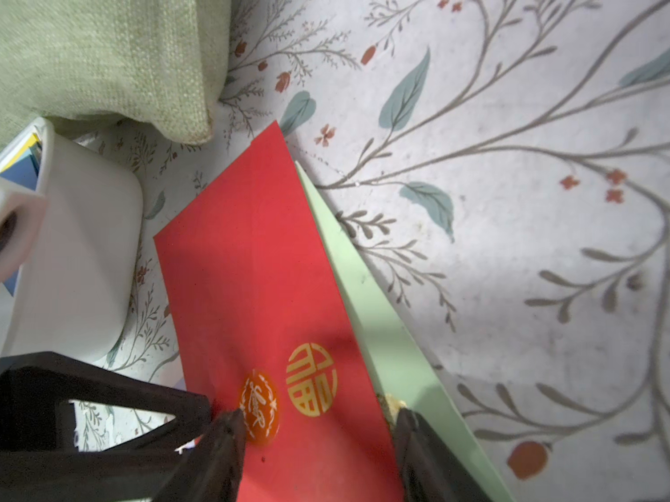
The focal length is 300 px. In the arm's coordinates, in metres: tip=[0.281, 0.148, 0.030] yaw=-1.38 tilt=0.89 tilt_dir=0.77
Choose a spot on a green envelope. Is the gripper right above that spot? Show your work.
Green envelope: at (404, 376)
Where the gripper would land: (347, 420)
Gap right in the picture ≈ 0.021 m
Gap up in the picture ≈ 0.015 m
Picture right, in the arm's axes = (cos(yaw), sin(yaw)) = (cos(-1.38), sin(-1.38)) = (0.190, -0.982)
Picture up, in the arm's axes = (-sin(yaw), cos(yaw)) = (0.982, 0.190)
Move = gap right × picture right + gap up × picture up = 0.021 × (0.190, -0.982) + 0.015 × (0.982, 0.190) = (0.019, -0.018) m
Target = tip + move = (0.281, 0.148) + (0.019, -0.018) = (0.300, 0.130) m
Length of the move = √(0.019² + (-0.018)²) = 0.026 m
Lined up (within 0.02 m)? 0.026 ≥ 0.02, so no
